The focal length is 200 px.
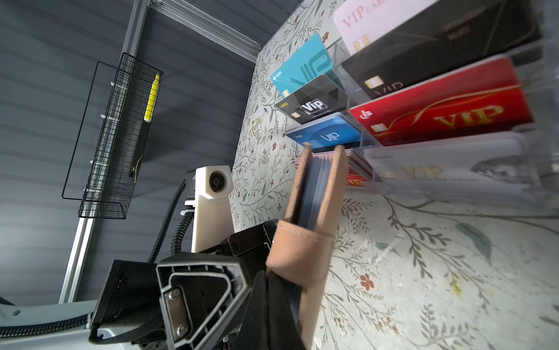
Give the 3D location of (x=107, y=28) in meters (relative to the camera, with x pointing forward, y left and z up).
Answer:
(0.558, 0.461, 0.380)

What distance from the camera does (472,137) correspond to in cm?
10.9

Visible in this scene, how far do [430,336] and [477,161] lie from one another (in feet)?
0.409

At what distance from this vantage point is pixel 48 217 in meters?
0.527

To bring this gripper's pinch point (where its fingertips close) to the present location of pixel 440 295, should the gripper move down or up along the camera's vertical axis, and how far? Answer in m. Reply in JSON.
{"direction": "down", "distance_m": 0.036}

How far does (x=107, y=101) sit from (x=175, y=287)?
640 millimetres

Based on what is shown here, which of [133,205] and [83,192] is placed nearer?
[83,192]

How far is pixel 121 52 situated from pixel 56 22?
0.146 m

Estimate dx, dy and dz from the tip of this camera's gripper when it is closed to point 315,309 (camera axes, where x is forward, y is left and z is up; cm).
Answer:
(-0.1, -2.3, -1.1)

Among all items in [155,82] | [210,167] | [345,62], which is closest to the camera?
[345,62]

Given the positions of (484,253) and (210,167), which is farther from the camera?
(210,167)

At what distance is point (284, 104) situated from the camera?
0.759 ft

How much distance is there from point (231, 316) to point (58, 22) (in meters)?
0.799

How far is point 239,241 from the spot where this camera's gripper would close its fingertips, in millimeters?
114

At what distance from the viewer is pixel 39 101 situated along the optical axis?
0.508 m

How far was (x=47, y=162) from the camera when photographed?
1.707ft

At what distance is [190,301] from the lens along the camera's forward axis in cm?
13.9

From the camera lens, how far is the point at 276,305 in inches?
2.76

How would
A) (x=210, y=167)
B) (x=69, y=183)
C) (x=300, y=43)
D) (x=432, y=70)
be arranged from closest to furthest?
1. (x=432, y=70)
2. (x=210, y=167)
3. (x=300, y=43)
4. (x=69, y=183)

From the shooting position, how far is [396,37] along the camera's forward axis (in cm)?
11.8

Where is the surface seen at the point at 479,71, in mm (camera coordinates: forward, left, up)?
(95, -102, 45)

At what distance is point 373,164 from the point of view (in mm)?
171

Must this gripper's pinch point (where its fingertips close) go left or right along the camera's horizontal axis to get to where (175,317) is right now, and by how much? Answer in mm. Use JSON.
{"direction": "left", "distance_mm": 63}

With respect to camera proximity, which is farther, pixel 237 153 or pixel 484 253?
pixel 237 153

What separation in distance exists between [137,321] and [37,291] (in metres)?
0.625

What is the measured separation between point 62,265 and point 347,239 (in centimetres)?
76.1

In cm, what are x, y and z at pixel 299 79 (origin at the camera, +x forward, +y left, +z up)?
(20.9, -3.2, 9.1)
